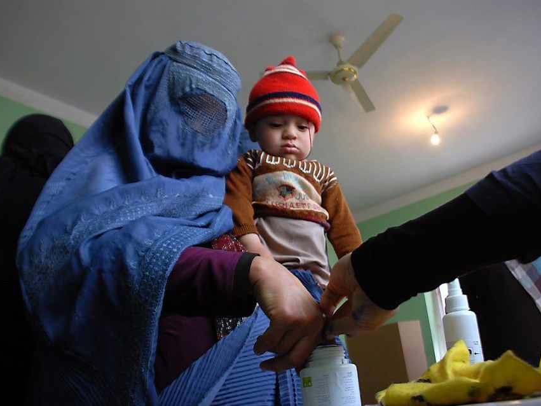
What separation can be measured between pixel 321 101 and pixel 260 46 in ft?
2.58

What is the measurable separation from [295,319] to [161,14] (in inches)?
103

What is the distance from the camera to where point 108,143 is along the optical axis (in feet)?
2.71

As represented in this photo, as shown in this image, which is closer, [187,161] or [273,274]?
[273,274]

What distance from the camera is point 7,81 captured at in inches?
124

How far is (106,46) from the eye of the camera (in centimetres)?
290

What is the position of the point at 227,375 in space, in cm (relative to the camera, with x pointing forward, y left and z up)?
(65, 7, -26)

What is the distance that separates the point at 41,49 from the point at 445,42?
9.33 ft

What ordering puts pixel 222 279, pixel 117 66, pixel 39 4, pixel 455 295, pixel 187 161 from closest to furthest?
pixel 222 279 → pixel 187 161 → pixel 455 295 → pixel 39 4 → pixel 117 66

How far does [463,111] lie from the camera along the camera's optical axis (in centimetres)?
391

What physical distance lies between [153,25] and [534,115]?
138 inches

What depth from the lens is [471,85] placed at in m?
3.57

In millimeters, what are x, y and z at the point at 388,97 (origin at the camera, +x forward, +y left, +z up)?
(3594, -987, 885)

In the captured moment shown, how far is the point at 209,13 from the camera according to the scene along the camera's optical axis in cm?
270

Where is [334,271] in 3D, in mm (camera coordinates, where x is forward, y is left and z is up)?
(645, -96, -103)

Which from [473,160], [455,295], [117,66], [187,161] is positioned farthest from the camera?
[473,160]

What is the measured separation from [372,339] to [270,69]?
137 cm

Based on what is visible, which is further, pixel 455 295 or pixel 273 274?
pixel 455 295

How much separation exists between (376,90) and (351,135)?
2.16 ft

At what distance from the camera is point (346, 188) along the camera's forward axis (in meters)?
5.22

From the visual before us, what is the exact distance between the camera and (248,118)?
1266mm

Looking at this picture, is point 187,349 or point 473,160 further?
point 473,160

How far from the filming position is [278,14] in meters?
2.73
